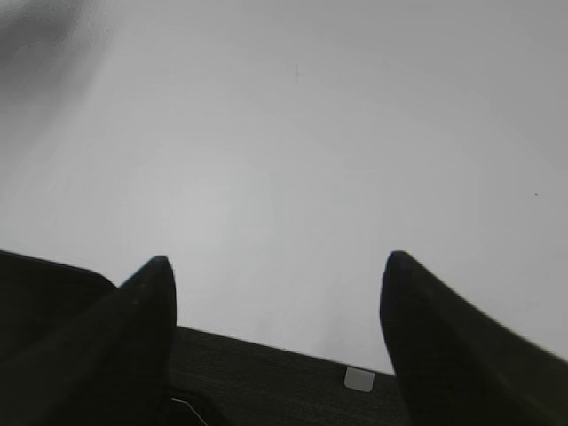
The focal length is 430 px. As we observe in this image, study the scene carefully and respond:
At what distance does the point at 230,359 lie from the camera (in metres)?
0.926

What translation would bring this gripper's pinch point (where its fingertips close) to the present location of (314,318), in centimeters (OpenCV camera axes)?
(2.1, 6.0, 18.7)

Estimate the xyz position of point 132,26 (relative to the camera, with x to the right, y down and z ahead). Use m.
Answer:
(-0.143, -0.160, 0.411)

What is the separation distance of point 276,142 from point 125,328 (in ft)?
0.946

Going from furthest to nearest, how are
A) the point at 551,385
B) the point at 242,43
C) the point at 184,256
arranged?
the point at 242,43, the point at 184,256, the point at 551,385

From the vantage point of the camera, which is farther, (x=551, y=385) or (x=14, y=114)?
(x=14, y=114)

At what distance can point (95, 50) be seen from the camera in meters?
0.399

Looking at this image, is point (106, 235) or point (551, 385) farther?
point (106, 235)

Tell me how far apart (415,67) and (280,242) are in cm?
20.6

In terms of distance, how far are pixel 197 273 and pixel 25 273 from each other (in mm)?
123

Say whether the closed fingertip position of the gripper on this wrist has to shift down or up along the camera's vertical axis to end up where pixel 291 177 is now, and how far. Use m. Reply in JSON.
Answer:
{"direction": "up", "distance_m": 0.041}

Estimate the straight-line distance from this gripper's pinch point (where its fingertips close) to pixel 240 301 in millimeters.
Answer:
199

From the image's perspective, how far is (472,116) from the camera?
14.82 inches

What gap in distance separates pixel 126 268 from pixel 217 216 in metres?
0.076

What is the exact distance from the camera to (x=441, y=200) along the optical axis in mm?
345

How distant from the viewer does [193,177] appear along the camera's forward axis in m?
0.350

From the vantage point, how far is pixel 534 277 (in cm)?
32.2

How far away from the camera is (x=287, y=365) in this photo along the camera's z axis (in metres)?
0.921

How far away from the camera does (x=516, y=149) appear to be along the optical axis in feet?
1.195

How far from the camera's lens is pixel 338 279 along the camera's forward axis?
319 millimetres

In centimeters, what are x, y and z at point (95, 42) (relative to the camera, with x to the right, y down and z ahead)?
(-17.5, -14.2, 40.3)

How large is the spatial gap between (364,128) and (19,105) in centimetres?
29.4

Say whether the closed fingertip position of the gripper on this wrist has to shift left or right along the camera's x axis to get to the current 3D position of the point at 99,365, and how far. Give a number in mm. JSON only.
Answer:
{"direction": "left", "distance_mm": 30}

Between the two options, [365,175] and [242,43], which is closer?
[365,175]

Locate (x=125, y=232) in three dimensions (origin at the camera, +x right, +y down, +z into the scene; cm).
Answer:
(-12.1, 2.7, 33.1)

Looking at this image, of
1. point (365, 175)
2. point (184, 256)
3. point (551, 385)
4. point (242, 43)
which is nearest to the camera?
point (551, 385)

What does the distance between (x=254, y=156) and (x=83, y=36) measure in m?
0.202
